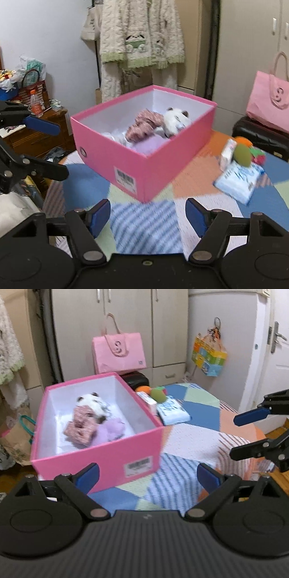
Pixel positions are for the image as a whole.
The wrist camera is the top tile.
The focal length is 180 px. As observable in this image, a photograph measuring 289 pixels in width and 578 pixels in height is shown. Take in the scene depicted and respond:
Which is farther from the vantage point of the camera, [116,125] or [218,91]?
[218,91]

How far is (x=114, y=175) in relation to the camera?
332 mm

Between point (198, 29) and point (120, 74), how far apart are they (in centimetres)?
61.3

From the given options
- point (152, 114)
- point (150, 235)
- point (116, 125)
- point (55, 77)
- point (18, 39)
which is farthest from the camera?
point (55, 77)

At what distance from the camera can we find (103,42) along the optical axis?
839 mm

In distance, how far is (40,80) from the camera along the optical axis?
111.3cm

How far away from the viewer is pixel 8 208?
1.786ft

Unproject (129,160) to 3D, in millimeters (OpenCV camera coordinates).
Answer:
(-23, 24, 280)

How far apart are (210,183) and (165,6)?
109.0 cm

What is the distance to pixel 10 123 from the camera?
0.625ft

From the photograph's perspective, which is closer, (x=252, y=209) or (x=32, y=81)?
(x=252, y=209)

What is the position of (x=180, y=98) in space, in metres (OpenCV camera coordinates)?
(0.098, -0.130, 0.498)

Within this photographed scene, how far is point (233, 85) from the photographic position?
3.205 feet

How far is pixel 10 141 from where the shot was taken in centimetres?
88.5

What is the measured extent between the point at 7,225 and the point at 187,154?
0.656 m

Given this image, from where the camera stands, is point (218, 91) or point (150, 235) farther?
point (218, 91)

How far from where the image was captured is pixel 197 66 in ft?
3.859

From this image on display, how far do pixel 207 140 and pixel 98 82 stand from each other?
1369 mm

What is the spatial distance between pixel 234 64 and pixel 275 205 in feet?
2.929

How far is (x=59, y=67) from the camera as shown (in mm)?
1264

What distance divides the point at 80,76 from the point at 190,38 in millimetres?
929

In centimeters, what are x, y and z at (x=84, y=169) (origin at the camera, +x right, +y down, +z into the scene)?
(-13.6, 5.3, 39.8)

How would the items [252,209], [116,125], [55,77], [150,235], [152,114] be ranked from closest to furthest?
[150,235] < [252,209] < [152,114] < [116,125] < [55,77]
